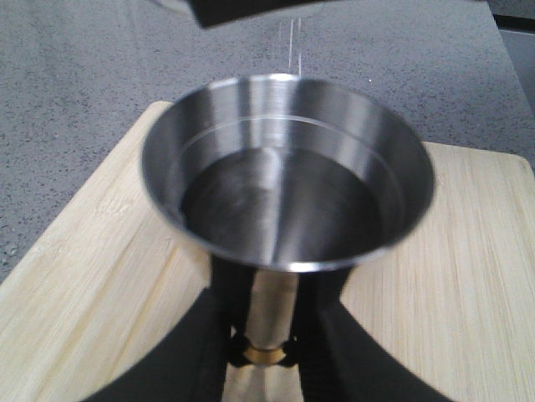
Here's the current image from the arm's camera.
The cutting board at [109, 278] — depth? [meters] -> 0.203 metres
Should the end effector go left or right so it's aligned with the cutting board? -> left
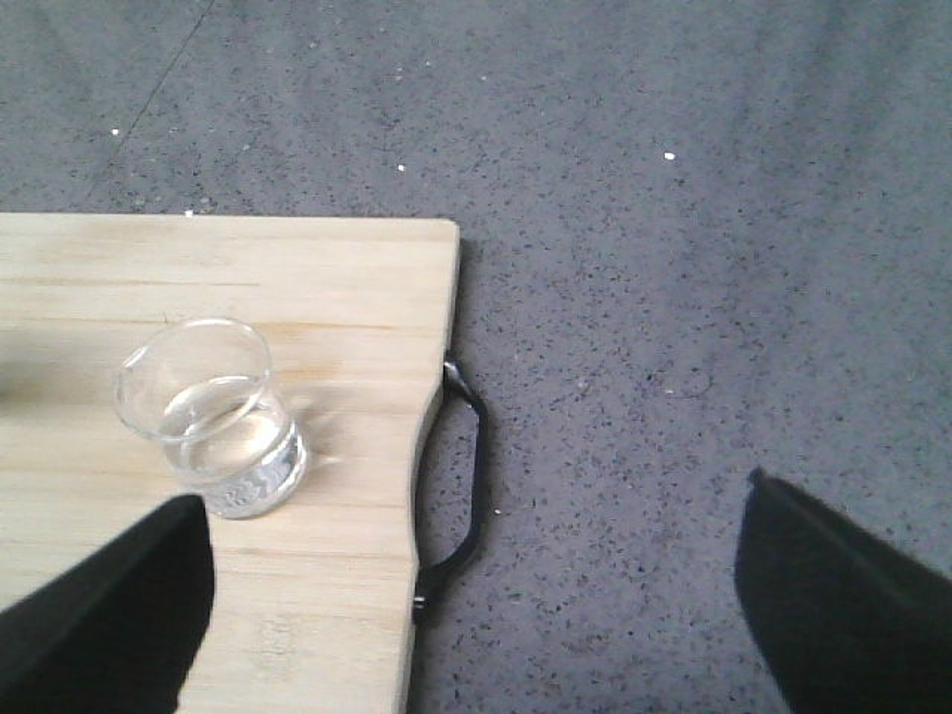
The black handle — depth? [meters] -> 0.255 metres
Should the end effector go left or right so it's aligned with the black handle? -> left
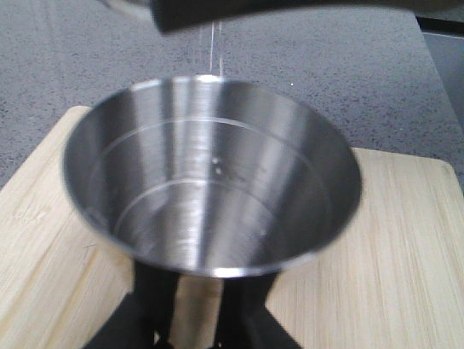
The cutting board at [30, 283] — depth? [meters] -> 0.205 metres
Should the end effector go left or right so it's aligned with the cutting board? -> left
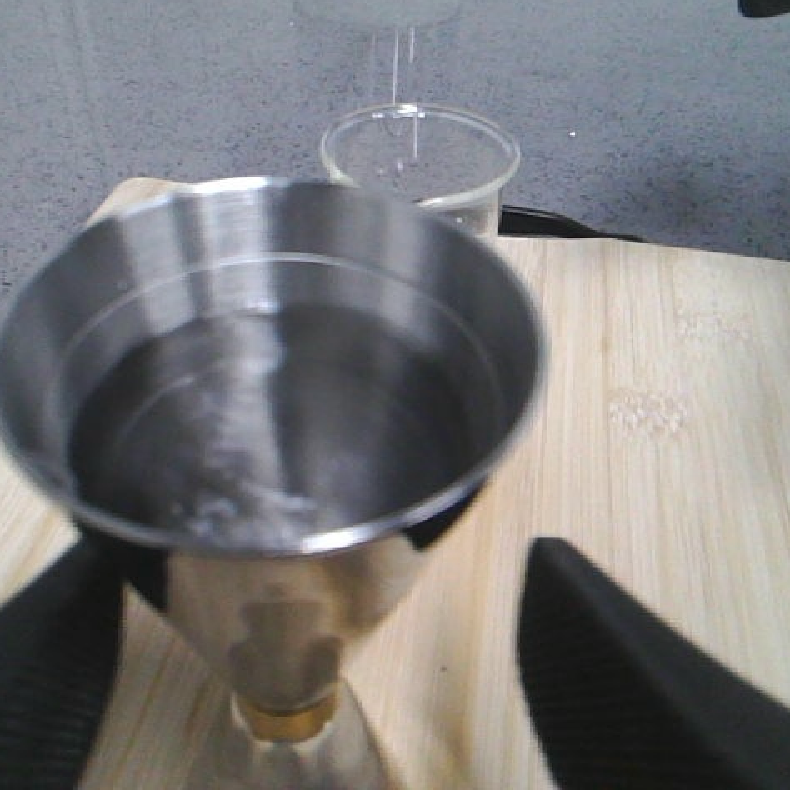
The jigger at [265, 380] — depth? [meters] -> 0.106 metres
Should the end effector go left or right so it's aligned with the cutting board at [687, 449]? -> right
